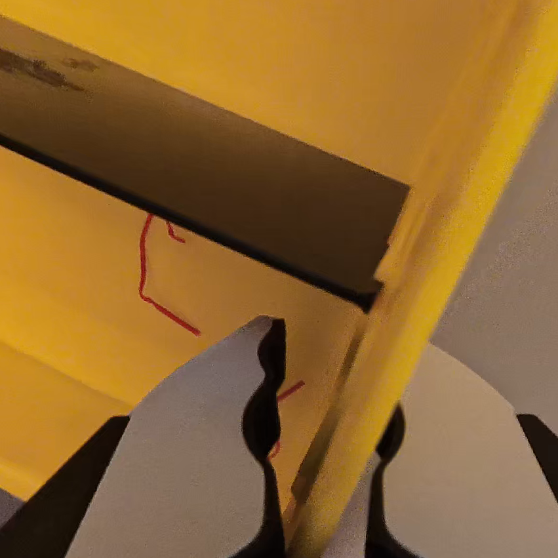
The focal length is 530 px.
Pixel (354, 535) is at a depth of 21 centimetres.
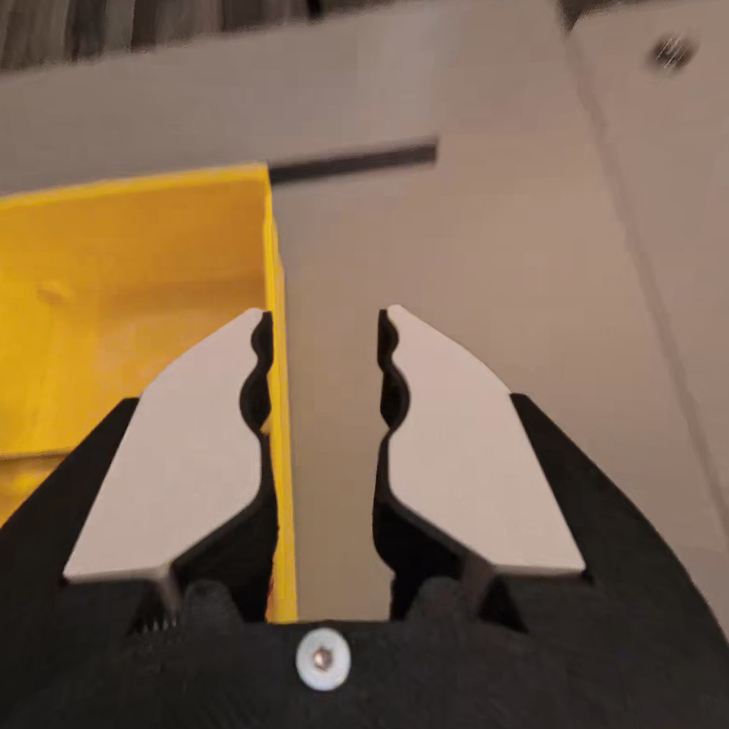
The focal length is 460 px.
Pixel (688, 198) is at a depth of 36 centimetres.
